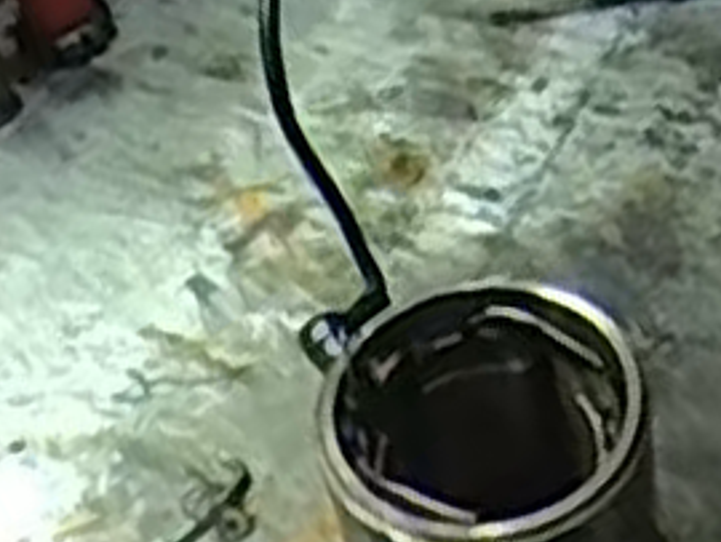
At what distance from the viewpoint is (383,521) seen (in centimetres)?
57.5

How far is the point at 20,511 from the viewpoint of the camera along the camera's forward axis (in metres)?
0.767

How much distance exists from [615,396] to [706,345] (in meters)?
0.182

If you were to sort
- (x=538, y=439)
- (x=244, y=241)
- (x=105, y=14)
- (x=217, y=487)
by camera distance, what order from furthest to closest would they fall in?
(x=105, y=14) → (x=244, y=241) → (x=217, y=487) → (x=538, y=439)

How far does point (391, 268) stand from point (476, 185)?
0.203 feet

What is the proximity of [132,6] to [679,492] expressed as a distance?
1.499ft

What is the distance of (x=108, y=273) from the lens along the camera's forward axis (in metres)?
0.858

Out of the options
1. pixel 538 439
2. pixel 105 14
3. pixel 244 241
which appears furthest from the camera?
pixel 105 14

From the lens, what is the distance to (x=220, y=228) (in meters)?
0.872

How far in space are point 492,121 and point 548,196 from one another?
65 mm

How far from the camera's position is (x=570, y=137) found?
34.39 inches

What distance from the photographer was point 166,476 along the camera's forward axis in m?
0.766

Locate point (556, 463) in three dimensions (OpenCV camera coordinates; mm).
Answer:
(73, 71, 652)

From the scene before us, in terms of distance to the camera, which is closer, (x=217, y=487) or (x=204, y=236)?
(x=217, y=487)

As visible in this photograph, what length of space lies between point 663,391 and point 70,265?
11.60 inches

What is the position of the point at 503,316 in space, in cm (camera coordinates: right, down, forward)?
(5.1, 1.6, 62.4)

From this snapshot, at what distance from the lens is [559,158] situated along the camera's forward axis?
0.862m

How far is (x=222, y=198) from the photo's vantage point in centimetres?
88.3

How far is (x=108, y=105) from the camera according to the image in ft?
3.117

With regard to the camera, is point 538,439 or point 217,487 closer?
point 538,439

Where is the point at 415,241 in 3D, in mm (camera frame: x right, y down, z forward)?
(26, -14, 842)

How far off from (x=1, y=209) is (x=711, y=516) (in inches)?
15.68
